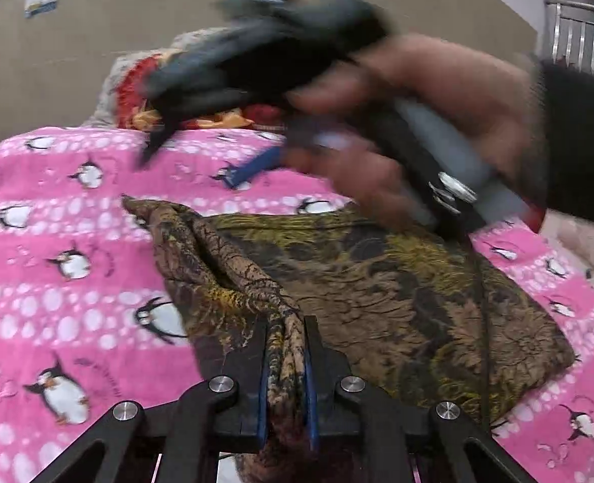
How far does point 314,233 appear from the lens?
0.328 meters

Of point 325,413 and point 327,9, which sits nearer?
point 325,413

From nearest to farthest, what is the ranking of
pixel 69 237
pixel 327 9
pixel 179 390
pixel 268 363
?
1. pixel 268 363
2. pixel 327 9
3. pixel 179 390
4. pixel 69 237

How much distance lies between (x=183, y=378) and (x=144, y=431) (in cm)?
13.0

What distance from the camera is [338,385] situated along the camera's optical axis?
78 millimetres

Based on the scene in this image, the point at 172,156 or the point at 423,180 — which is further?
the point at 172,156

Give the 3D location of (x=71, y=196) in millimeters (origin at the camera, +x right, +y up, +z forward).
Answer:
(-256, 54, 285)

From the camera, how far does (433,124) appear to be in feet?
0.391

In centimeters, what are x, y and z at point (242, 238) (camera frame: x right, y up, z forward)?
(-5.3, 0.3, 30.1)

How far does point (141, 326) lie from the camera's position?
204 mm

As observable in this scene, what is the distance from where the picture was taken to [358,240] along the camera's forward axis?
1.093 ft

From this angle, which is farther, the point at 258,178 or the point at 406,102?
the point at 258,178

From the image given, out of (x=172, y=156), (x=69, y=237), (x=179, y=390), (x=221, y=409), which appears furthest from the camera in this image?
(x=172, y=156)

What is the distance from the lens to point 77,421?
126 mm

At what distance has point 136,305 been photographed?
21.9 centimetres

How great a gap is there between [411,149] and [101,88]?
50.57 inches

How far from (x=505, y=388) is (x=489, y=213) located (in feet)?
0.603

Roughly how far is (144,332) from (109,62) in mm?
1207

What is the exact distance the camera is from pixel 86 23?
2.540ft

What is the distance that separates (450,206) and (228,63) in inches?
4.44

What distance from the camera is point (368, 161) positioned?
13.1cm

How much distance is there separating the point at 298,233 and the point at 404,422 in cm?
26.4

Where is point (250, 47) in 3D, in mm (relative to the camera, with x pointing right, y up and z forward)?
(-19, 84, 114)
